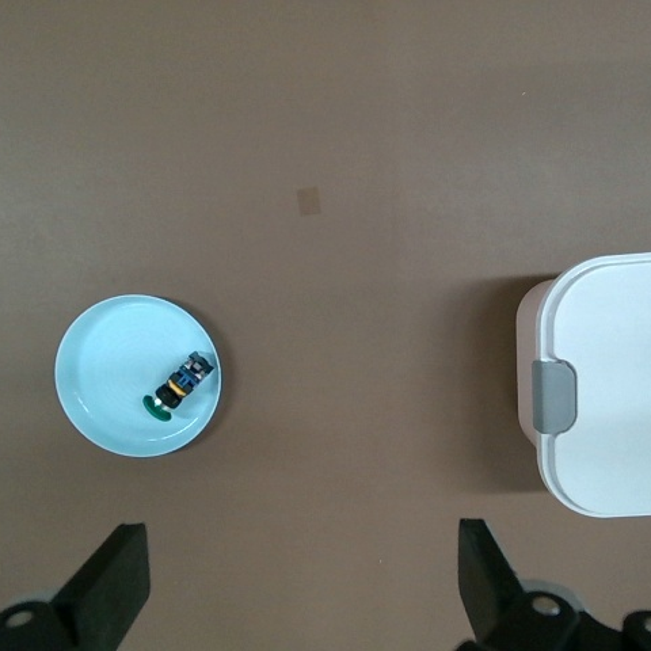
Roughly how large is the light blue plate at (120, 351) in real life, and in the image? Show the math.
True size ≈ 18.3 cm
Edge pixels: (56, 376), (220, 376)
Apparent size = 220 - 56 = 164 px
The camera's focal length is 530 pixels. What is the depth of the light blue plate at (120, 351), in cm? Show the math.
Depth = focal length × true size / apparent size = 530 × 18.3 / 164 = 59.1 cm
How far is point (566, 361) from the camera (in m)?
0.45
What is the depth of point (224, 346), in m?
0.60
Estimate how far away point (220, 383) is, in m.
0.59
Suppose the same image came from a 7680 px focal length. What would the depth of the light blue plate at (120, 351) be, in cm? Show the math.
Depth = focal length × true size / apparent size = 7680 × 18.3 / 164 = 857.0 cm
